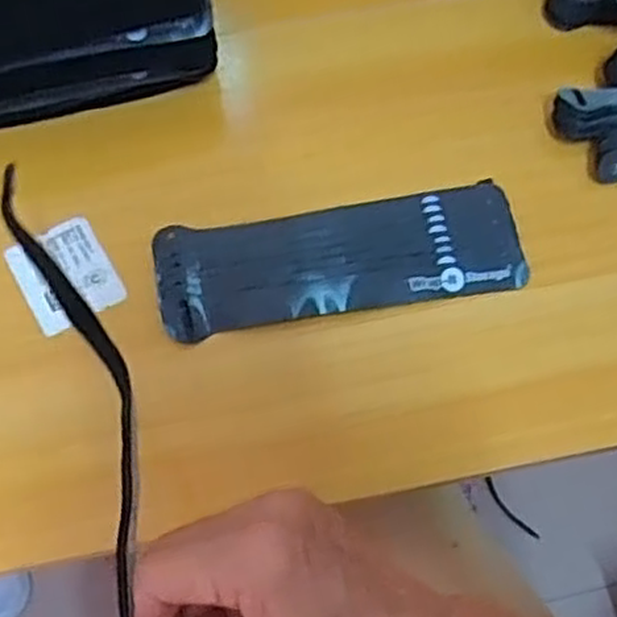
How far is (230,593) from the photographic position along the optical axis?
9.55 inches

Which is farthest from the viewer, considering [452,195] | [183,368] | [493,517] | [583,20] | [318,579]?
[493,517]

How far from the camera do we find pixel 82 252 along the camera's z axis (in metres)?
0.46

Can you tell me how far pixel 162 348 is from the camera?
43.1 centimetres

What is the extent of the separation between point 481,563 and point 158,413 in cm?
21.9

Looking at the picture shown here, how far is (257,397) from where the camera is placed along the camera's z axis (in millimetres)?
418

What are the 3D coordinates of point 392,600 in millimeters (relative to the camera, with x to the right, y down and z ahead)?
(27, 94, 254)

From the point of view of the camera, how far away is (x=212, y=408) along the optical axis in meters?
0.42

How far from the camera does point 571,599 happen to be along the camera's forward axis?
86.0cm

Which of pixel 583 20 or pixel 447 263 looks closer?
pixel 447 263

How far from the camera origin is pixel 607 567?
87.9 centimetres

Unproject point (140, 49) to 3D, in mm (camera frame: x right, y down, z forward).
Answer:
(-94, -143, 467)

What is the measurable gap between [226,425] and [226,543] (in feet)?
0.56

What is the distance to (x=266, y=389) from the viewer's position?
42.0 cm

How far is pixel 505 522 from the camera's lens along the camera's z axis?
0.89m

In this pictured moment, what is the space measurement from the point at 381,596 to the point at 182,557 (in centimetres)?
6.5

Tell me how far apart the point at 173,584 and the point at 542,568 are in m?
0.72

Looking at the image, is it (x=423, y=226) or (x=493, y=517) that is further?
(x=493, y=517)

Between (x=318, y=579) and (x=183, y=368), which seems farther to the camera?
(x=183, y=368)

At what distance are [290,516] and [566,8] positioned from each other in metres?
0.40

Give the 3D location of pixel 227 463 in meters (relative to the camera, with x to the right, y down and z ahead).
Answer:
(-0.041, 0.079, 0.408)

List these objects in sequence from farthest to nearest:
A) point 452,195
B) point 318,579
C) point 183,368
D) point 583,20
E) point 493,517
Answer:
point 493,517, point 583,20, point 452,195, point 183,368, point 318,579

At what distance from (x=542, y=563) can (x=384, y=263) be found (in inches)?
22.24
